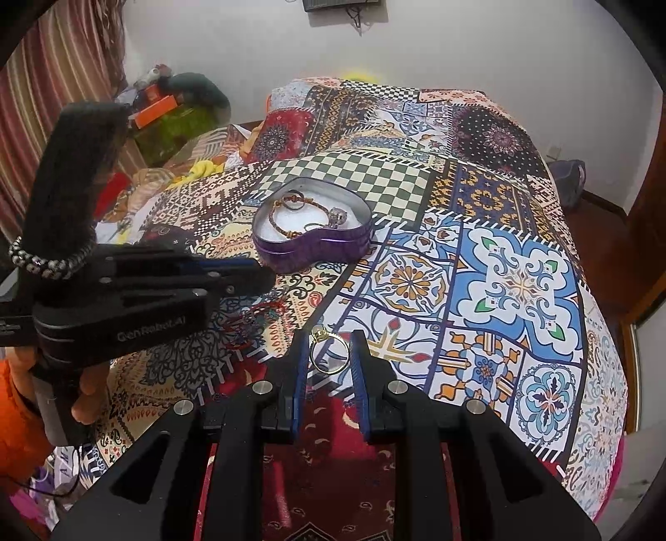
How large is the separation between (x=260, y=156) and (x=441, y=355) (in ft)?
2.025

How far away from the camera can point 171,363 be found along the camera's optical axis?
0.520 feet

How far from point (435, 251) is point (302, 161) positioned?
0.663 feet

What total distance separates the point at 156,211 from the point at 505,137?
29.92 inches

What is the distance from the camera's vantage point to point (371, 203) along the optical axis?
0.259 metres

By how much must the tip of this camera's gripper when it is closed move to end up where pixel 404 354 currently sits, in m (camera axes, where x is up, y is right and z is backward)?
(-0.012, 0.048, -0.017)

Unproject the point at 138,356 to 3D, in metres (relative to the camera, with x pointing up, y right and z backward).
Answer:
(-0.071, -0.162, -0.173)

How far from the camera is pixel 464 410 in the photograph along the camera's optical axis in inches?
2.39

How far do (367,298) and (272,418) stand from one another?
12.9cm

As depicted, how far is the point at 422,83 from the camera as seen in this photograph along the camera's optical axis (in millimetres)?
1014

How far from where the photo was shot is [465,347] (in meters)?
0.137

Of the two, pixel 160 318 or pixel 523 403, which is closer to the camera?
pixel 160 318

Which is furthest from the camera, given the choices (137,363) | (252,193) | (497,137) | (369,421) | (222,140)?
(222,140)

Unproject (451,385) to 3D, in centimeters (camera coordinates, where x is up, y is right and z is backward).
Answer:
(-5.9, 6.8, -11.7)

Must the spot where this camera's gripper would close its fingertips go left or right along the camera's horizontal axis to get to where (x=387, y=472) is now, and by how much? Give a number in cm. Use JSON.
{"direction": "right", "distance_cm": 2.7}

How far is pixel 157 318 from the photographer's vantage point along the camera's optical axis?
0.086 metres

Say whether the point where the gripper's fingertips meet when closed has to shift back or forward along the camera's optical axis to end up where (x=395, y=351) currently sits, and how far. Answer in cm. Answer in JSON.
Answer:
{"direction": "forward", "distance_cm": 2.1}

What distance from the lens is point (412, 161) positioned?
287 mm

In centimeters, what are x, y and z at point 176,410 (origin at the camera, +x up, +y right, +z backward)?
(-4.1, -4.4, -6.0)

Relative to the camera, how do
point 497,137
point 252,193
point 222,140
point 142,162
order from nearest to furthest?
point 252,193 → point 497,137 → point 222,140 → point 142,162

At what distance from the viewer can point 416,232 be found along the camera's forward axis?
22.9 cm

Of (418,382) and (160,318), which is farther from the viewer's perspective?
(418,382)

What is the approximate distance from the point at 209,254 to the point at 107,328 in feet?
0.622

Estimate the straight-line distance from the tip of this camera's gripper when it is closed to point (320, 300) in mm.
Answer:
60

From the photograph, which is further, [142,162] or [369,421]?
[142,162]

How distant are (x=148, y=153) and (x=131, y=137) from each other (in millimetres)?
205

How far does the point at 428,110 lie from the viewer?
56.7cm
